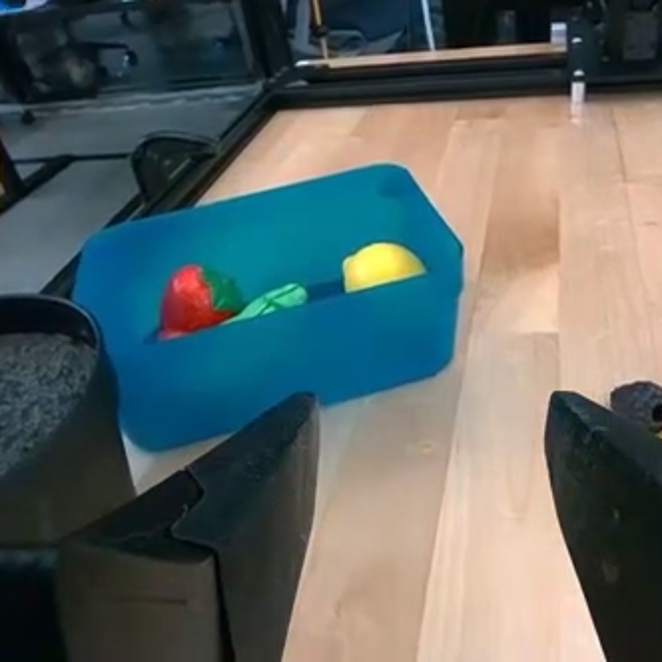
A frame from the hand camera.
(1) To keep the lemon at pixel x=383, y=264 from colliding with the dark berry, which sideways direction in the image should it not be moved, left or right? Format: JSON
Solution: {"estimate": "right"}
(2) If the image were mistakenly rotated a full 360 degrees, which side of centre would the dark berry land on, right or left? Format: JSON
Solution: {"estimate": "right"}
